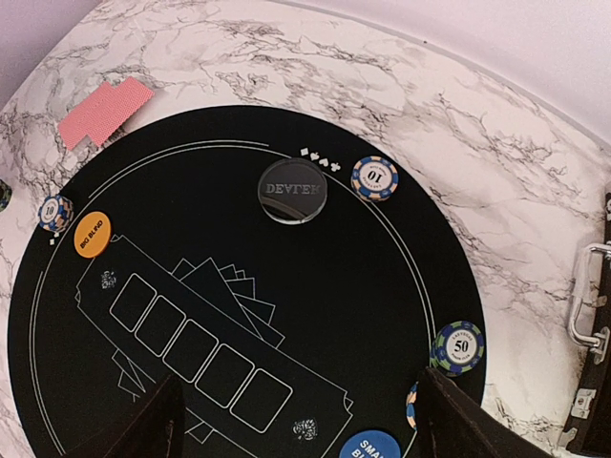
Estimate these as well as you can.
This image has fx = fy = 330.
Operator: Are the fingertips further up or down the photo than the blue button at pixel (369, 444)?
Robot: The fingertips are further up in the photo.
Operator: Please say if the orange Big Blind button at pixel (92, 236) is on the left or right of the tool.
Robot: Should be left.
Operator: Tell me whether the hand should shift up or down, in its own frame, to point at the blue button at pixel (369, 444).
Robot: For pointing at the blue button at pixel (369, 444), the required vertical shift in the gripper's own frame is down.
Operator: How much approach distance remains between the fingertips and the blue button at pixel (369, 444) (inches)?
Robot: Roughly 2.2 in ahead of the tips.
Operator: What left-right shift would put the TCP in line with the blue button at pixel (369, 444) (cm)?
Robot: About 5.5 cm to the right, I think.
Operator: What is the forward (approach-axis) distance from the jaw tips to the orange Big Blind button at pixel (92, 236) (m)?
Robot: The orange Big Blind button at pixel (92, 236): 0.194 m.
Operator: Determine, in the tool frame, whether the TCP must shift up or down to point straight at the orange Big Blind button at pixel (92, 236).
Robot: For pointing at the orange Big Blind button at pixel (92, 236), the required vertical shift in the tool frame is down.
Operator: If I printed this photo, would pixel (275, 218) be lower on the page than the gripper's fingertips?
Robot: No.
